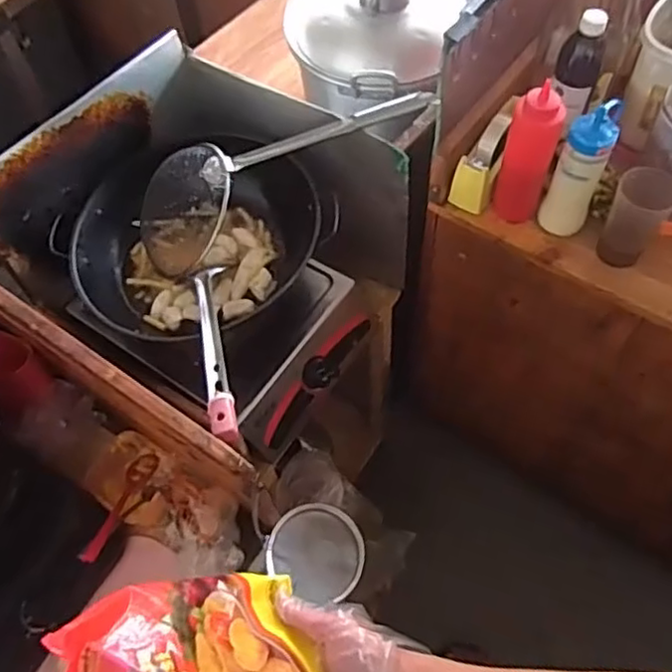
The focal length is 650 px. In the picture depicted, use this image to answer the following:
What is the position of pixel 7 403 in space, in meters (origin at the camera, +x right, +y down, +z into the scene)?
(-0.423, 0.086, 0.841)

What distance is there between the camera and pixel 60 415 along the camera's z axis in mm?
898

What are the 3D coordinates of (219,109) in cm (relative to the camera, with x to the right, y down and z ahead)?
(-20.2, -39.2, 113.3)

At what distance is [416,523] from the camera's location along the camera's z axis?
1.63 metres

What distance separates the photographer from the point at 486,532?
159.9 centimetres

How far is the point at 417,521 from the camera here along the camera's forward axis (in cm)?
163.4

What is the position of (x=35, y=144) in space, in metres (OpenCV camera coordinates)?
(-0.380, -0.242, 0.827)

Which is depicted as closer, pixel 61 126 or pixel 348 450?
pixel 61 126

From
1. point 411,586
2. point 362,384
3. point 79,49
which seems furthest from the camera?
point 79,49

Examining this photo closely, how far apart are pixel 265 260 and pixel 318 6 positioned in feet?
1.52

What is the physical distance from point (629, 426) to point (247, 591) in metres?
0.85

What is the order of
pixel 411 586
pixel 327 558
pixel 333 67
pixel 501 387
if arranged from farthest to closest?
pixel 411 586 > pixel 501 387 > pixel 333 67 > pixel 327 558

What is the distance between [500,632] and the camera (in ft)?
5.19

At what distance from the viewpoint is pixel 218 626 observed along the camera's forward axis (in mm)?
491

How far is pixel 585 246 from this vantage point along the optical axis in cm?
94.4

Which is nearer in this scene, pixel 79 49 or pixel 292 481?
pixel 292 481

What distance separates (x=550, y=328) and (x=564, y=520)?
626mm

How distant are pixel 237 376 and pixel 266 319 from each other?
104 mm

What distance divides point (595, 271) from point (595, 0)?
40.6 centimetres

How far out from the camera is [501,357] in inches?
48.35

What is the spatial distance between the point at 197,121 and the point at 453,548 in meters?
1.15

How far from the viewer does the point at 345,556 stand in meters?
0.78

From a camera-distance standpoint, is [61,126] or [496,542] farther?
[496,542]
